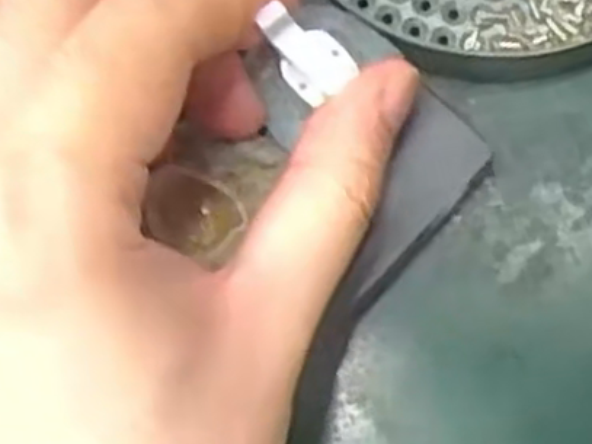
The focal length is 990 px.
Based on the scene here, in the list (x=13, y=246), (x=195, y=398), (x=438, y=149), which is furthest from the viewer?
(x=438, y=149)

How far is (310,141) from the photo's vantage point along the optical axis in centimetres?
18.7

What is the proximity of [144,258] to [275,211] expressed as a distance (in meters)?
0.033

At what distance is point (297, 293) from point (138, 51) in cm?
4.9

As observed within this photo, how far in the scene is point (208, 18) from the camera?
0.577 ft

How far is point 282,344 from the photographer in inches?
7.02

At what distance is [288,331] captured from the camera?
17.9 cm

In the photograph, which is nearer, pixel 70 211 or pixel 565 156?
pixel 70 211

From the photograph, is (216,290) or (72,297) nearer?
(72,297)

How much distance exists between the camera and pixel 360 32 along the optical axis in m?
0.218

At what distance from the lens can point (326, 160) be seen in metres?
0.186

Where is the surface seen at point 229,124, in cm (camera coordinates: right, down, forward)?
(-1.4, -2.0, 21.4)

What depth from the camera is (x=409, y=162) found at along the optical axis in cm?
21.9

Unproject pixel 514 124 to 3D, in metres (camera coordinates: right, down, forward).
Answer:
(0.052, -0.023, 0.234)

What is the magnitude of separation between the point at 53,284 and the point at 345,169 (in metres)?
0.062

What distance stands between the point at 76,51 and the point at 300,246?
0.165 ft

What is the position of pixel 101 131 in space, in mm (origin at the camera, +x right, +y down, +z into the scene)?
(-29, -13, 155)

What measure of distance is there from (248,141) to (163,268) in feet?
0.198

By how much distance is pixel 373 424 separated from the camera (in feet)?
0.859

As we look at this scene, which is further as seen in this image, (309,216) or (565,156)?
(565,156)

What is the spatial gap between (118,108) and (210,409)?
5.0 centimetres

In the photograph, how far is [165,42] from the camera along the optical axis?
0.167 metres

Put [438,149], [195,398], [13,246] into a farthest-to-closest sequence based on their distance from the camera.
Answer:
[438,149] > [195,398] > [13,246]
